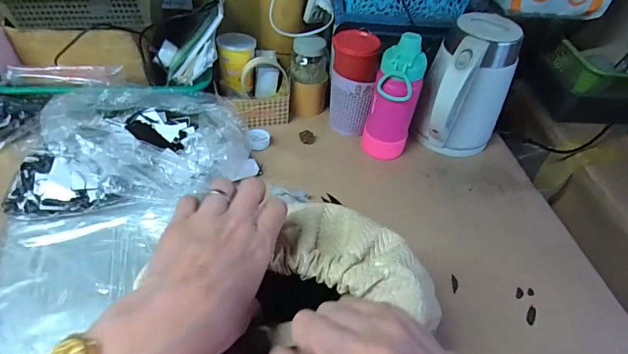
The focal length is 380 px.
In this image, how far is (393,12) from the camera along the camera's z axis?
26.98 inches

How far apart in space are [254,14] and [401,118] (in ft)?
1.34

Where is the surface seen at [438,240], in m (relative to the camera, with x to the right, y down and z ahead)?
(0.207, 0.105, 0.637)

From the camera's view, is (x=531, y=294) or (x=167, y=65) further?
(x=167, y=65)

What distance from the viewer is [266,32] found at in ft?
2.52

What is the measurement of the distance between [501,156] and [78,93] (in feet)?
2.37

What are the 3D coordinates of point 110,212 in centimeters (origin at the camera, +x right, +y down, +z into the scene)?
(-28.7, 5.0, 54.1)

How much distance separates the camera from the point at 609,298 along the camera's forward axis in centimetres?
52.8

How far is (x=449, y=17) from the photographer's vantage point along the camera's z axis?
702 mm

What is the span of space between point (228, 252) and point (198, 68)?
19.09 inches

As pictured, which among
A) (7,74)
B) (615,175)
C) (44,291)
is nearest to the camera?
(44,291)

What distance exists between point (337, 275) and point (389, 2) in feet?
1.81

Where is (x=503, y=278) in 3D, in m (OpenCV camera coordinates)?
(0.261, 0.140, 0.530)

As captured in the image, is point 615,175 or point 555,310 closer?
point 555,310

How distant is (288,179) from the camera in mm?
691

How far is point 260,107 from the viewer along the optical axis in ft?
2.30

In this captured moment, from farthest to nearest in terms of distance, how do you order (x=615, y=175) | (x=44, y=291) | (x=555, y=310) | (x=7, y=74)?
(x=615, y=175), (x=7, y=74), (x=555, y=310), (x=44, y=291)

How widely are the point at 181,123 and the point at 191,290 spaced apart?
1.637ft

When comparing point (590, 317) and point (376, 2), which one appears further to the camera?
point (376, 2)

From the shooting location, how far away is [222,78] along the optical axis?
727 mm

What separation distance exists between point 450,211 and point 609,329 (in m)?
0.26

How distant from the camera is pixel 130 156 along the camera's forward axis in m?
0.58

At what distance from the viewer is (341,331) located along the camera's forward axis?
216mm
